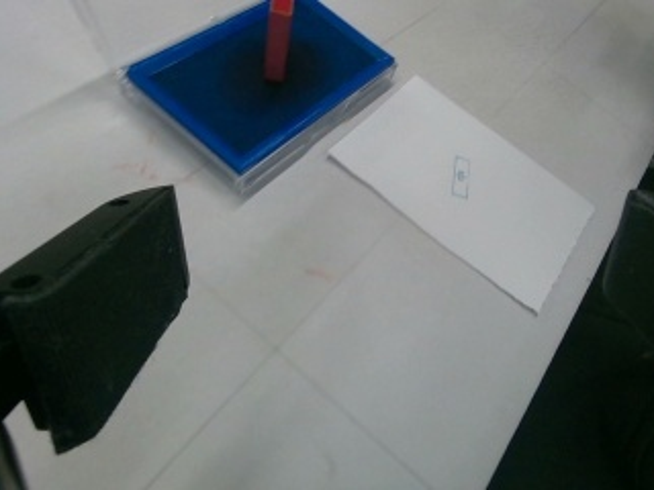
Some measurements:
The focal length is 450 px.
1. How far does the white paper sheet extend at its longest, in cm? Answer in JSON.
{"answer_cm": 14.4}
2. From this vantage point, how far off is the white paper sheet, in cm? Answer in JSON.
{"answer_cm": 26.4}
